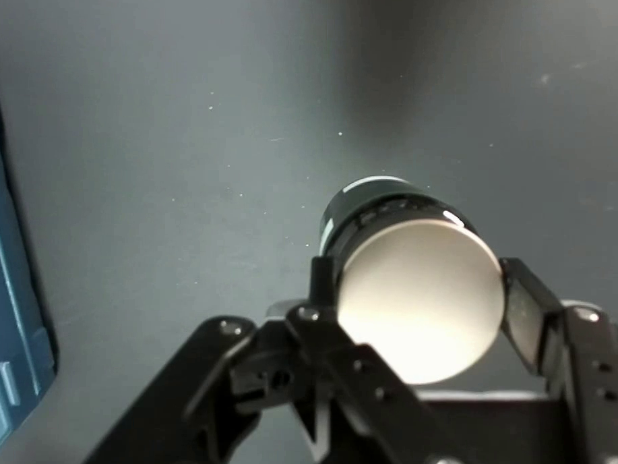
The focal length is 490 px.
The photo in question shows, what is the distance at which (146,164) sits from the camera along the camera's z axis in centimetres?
47.1

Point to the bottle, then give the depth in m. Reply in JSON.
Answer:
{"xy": [420, 284], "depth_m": 0.154}

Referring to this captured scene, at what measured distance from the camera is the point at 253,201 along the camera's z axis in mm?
482

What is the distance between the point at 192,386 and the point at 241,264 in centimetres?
40.9

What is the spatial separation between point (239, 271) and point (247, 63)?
0.201 meters

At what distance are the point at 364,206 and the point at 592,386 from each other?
112mm

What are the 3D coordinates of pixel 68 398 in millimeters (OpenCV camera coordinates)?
(-262, 182, 552)

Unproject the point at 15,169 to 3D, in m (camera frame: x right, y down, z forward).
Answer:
(-0.273, -0.058, 0.473)

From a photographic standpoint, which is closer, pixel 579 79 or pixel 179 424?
pixel 179 424

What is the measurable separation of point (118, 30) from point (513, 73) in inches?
13.82

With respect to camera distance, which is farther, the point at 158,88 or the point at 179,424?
the point at 158,88

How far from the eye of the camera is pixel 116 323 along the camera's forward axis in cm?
52.4

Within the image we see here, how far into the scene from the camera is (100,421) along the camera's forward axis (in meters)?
0.562

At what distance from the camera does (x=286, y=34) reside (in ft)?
1.422

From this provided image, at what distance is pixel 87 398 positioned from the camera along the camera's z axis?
1.814ft

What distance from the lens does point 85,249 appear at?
1.634ft

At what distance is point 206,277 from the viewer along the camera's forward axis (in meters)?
0.507

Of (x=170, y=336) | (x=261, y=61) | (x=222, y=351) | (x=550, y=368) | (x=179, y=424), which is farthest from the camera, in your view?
(x=170, y=336)
